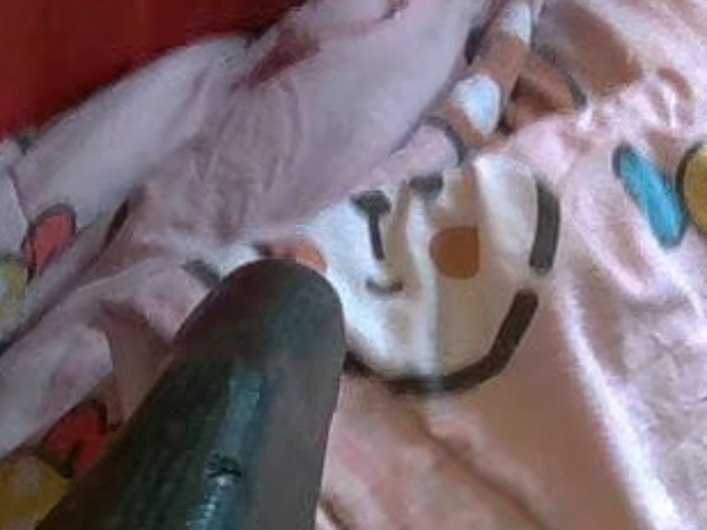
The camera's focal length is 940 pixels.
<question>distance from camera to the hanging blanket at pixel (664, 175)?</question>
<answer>0.435 metres</answer>
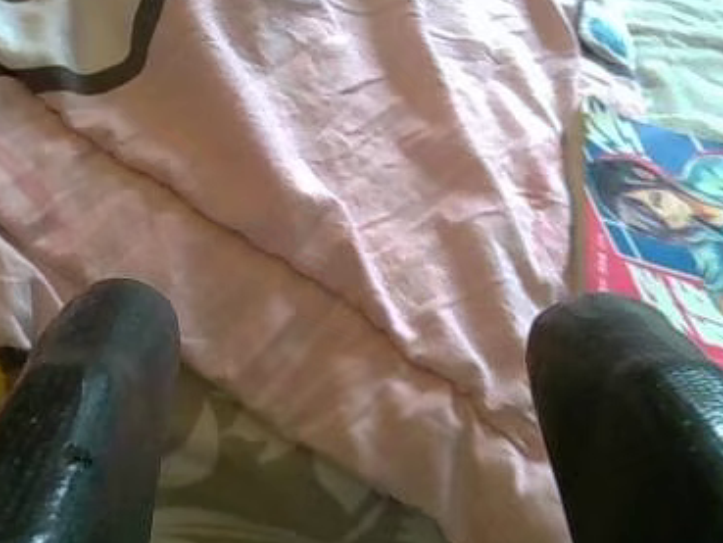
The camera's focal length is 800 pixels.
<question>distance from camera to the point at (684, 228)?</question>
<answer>0.386 metres</answer>
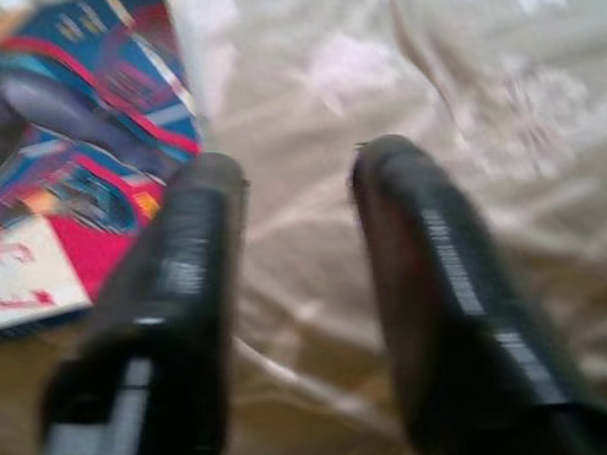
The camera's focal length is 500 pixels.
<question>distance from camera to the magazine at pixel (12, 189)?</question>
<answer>0.192 metres</answer>
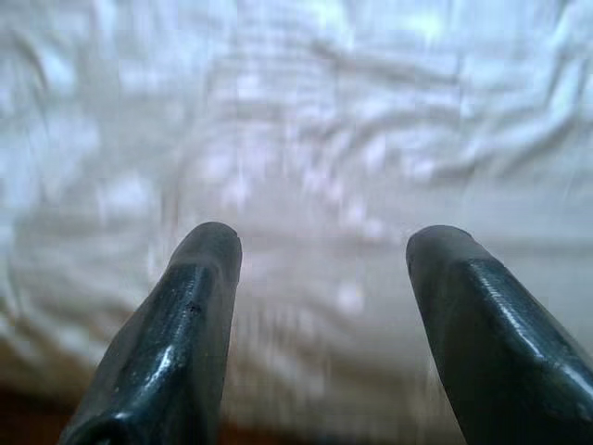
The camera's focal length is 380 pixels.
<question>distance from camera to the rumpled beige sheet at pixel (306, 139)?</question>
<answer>0.378 metres</answer>
